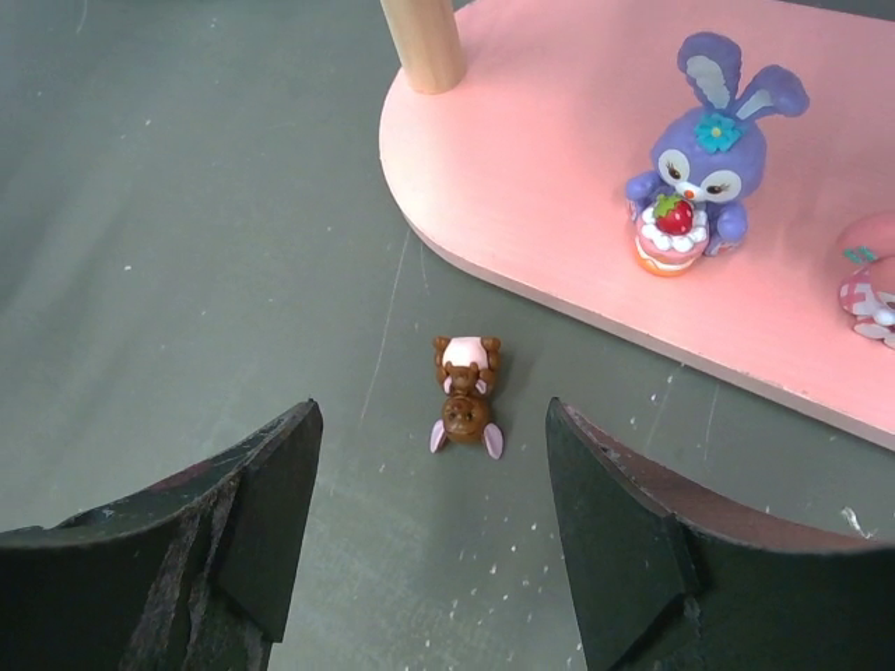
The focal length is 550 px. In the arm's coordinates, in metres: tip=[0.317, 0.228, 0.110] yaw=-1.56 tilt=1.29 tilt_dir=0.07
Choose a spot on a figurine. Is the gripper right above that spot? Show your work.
Figurine: at (467, 362)
Where the gripper would land: (480, 474)
Offset right in the picture ≈ -0.001 m
Offset up in the picture ≈ 0.041 m
Picture right, in the arm's axes = (cos(yaw), sin(yaw)) = (cos(-1.56), sin(-1.56)) = (0.011, -1.000)
Picture up, in the arm's axes = (-sin(yaw), cos(yaw)) = (1.000, 0.011)
Move = offset right · picture right + offset up · picture up = -0.001 · (0.011, -1.000) + 0.041 · (1.000, 0.011) = (0.041, 0.001) m
New position = tip + move = (0.317, 0.228) + (0.041, 0.001) = (0.358, 0.229) m
Length of the move = √(0.041² + 0.001²) = 0.041 m
Lined up (within 0.02 m)? 0.041 ≥ 0.02, so no
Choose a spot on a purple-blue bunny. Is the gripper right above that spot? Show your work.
Purple-blue bunny: at (706, 157)
Where the gripper would land: (480, 474)
Offset right in the picture ≈ 0.088 m
Offset up in the picture ≈ 0.085 m
Picture right, in the arm's axes = (cos(yaw), sin(yaw)) = (cos(-1.56), sin(-1.56)) = (0.011, -1.000)
Picture up, in the arm's axes = (-sin(yaw), cos(yaw)) = (1.000, 0.011)
Move = offset right · picture right + offset up · picture up = 0.088 · (0.011, -1.000) + 0.085 · (1.000, 0.011) = (0.086, -0.087) m
New position = tip + move = (0.317, 0.228) + (0.086, -0.087) = (0.403, 0.141) m
Length of the move = √(0.086² + (-0.087)²) = 0.122 m
Lined up (within 0.02 m)? 0.122 ≥ 0.02, so no
